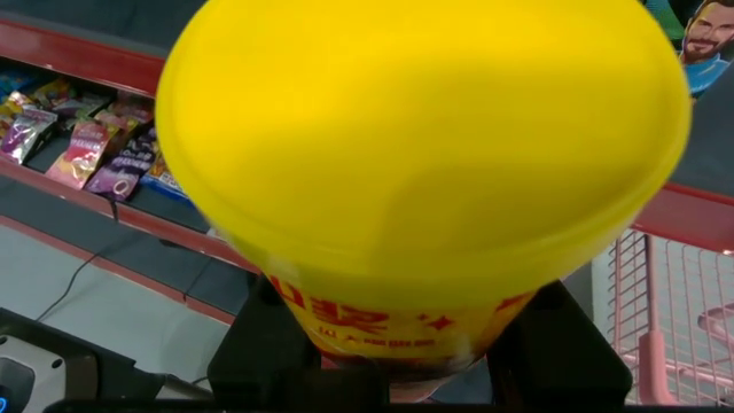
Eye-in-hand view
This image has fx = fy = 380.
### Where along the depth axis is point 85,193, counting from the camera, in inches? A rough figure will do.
Close to 31 in.

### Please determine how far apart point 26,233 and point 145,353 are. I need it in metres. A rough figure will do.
About 0.64 m.

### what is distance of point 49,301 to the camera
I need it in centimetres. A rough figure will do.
I'd say 121 cm.

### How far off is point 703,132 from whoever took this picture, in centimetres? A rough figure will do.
Depth: 26 cm.

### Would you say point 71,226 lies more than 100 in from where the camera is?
No.

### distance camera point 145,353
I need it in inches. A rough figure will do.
Looks like 44 in.

